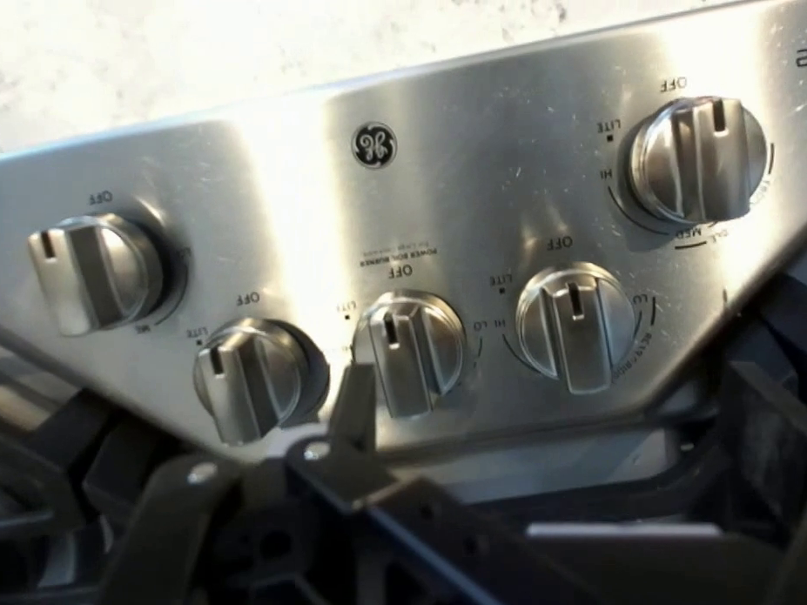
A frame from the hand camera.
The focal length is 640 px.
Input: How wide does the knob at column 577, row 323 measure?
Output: 41 mm
